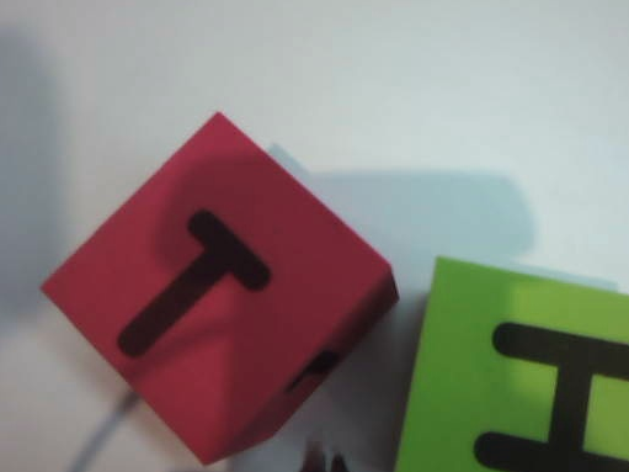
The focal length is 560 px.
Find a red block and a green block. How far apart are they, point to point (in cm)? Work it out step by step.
Red block: at (222, 290), depth ≈ 10.9 cm
Green block: at (479, 383), depth ≈ 10.2 cm
Difference across the image ≈ 5.2 cm
Depth difference = 10.9 - 10.2 = 0.7 cm
Total distance = √(difference across the image² + depth difference²) = √(5.2² + 0.7²) = 5.2 cm
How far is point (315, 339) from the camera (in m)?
0.11
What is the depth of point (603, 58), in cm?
16.9
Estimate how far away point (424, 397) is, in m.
0.10
